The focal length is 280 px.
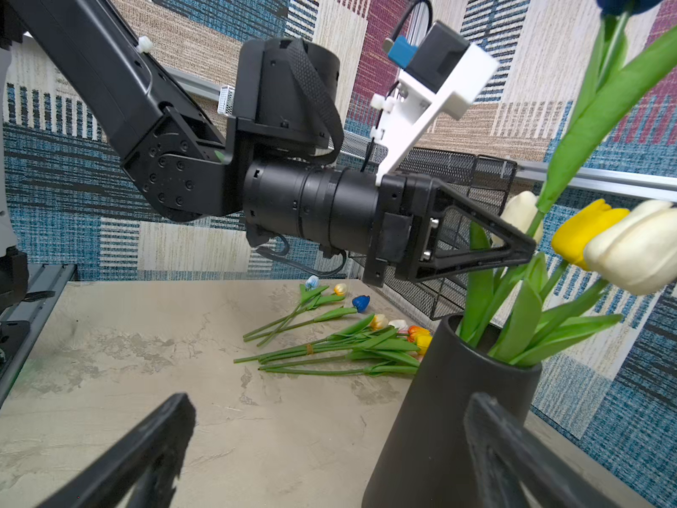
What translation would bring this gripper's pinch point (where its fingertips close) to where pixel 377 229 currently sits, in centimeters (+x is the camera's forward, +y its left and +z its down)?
(7.3, -2.6, -6.3)

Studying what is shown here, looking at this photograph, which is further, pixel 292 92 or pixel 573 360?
pixel 573 360

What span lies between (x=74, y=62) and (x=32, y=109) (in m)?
0.47

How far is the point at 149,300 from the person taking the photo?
53.8 centimetres

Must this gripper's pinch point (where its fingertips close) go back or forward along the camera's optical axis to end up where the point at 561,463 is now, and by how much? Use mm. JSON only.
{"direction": "back", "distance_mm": 28}

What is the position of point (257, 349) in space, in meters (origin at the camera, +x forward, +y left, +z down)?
(0.487, 0.140, 0.152)

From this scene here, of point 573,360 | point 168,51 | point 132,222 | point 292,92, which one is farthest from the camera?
point 132,222

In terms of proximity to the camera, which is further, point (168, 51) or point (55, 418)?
point (168, 51)

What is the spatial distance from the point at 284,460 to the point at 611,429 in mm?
513

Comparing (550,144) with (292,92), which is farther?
(550,144)

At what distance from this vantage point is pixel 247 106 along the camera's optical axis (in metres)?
0.20

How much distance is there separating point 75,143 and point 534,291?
2.454 ft

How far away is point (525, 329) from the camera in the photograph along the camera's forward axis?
0.600ft

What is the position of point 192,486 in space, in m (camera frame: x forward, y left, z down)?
(0.276, 0.143, 0.212)

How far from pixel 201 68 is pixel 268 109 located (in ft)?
1.76

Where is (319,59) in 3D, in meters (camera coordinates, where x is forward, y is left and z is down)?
(0.193, 0.013, -0.124)

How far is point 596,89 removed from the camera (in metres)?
0.17

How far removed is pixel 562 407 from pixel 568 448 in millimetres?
75

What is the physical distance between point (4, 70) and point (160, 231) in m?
0.43

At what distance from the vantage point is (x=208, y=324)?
20.20 inches

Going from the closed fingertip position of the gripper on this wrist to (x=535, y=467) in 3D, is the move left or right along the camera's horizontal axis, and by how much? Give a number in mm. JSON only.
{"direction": "right", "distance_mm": 49}

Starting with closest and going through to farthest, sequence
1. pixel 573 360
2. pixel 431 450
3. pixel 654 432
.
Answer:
pixel 431 450
pixel 654 432
pixel 573 360

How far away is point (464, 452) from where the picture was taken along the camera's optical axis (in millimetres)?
205

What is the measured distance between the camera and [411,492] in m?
0.23

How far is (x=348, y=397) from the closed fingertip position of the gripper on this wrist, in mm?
375

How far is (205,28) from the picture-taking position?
571mm

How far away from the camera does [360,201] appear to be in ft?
0.62
